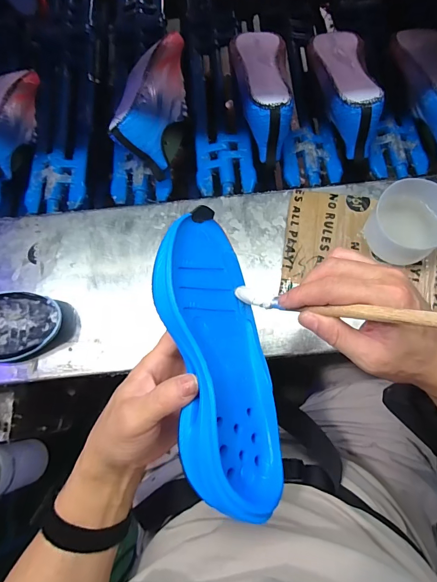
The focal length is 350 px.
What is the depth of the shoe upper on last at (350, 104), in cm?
56.8
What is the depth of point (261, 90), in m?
0.521
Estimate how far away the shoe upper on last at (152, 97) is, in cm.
56.8
